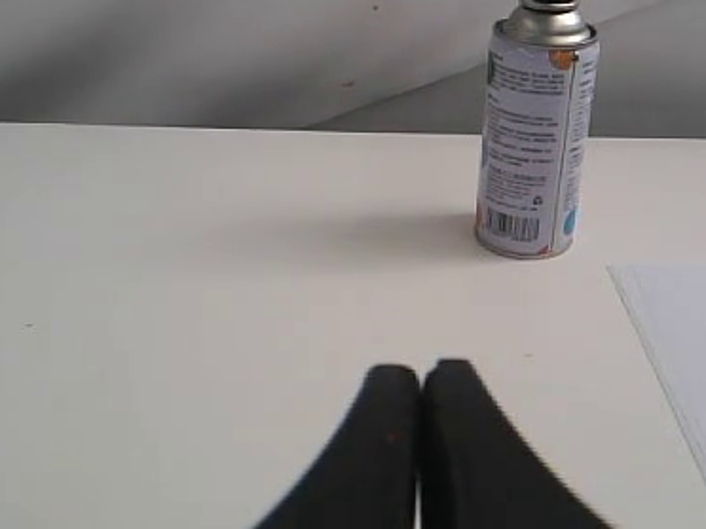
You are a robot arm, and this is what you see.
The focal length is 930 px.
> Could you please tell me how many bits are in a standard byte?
Eight bits
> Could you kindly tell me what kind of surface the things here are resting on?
They are resting on a flat, off-white tabletop.
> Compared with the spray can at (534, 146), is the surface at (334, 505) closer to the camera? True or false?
True.
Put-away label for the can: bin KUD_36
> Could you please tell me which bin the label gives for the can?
The label gives bin KUD_36.
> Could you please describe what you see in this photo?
A pale, mostly empty tabletop holds a metal spray can with printed text and a barcode, standing near the back edge. Part of a flat, white, paper-like item is visible at the right, and dark gripper fingers reach in from the bottom. Behind the table is a grey and whitish background.
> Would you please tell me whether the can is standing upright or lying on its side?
The can is standing upright.
